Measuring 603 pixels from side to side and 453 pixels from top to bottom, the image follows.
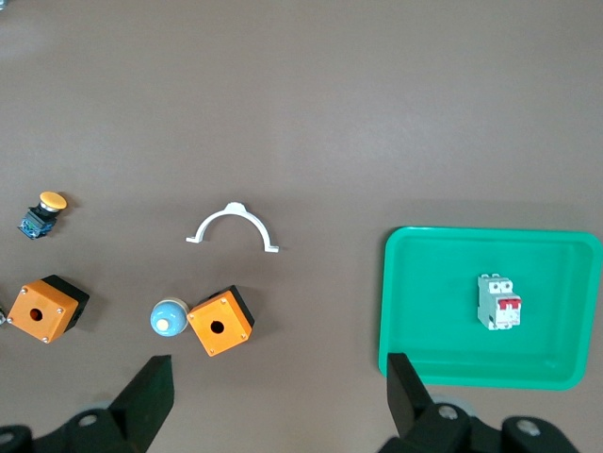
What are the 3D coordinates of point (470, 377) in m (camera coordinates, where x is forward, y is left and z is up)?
(0.601, -0.277, -0.249)

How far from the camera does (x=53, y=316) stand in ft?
1.904

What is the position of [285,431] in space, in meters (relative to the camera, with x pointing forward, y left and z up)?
(0.664, 0.034, -0.373)

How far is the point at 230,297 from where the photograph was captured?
1.893ft

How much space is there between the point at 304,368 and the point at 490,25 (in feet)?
2.038

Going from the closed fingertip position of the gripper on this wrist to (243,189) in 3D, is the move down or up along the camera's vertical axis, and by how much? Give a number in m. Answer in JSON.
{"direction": "up", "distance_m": 0.123}

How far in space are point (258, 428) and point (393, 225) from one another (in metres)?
0.444

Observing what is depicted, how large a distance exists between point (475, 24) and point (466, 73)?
0.070 meters

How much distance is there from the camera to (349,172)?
0.582 meters

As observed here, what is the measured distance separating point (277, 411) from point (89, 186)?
0.512 m

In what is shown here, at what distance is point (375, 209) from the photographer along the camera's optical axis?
58.9cm

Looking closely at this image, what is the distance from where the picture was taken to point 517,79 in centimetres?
54.6

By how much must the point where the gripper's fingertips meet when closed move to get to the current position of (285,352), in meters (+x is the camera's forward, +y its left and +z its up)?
(0.475, 0.022, -0.158)

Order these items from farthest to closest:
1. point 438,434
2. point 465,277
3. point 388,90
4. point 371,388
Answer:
1. point 371,388
2. point 465,277
3. point 388,90
4. point 438,434

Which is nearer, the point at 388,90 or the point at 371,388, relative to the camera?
the point at 388,90

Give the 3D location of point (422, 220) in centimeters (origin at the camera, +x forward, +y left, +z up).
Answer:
(58.8, -19.2, 1.2)

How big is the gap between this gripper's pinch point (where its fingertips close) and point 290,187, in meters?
0.446

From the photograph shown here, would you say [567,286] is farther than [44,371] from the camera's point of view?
No

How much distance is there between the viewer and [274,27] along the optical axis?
1.815 feet

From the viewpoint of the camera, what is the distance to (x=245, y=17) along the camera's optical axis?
1.815 ft

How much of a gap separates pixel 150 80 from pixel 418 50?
0.420 metres

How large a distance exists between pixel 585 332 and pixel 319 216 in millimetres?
459

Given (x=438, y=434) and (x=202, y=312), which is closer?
(x=438, y=434)

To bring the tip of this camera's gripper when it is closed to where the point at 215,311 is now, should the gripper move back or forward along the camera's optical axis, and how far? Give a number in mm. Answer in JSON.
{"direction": "forward", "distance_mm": 403}

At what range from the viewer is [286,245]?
0.608 m

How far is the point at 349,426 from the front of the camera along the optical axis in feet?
2.147

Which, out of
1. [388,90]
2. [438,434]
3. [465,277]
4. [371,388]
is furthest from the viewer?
[371,388]
